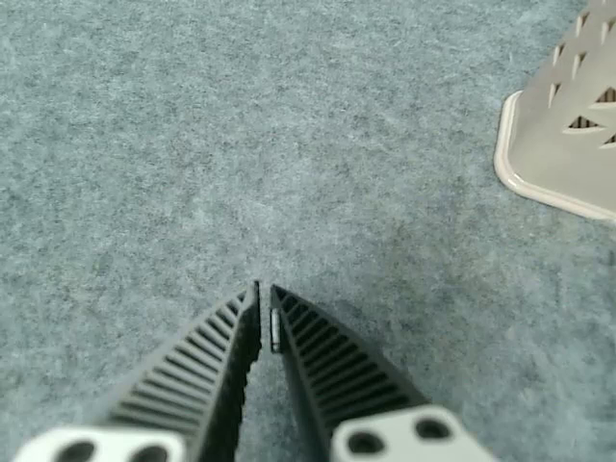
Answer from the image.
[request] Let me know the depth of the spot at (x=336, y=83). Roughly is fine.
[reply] 20 centimetres
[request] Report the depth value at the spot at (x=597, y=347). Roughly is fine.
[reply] 17 centimetres
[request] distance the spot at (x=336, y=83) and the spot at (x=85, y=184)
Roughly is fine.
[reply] 12 centimetres
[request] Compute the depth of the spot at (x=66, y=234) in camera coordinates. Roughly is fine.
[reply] 17 centimetres
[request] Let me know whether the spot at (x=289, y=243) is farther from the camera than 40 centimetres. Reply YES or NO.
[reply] NO
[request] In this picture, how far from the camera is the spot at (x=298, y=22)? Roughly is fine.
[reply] 22 centimetres
